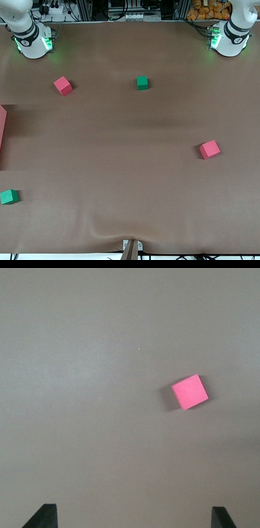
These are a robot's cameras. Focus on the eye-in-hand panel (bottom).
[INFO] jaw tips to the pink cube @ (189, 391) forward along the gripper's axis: 412 millimetres
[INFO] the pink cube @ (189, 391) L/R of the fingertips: right
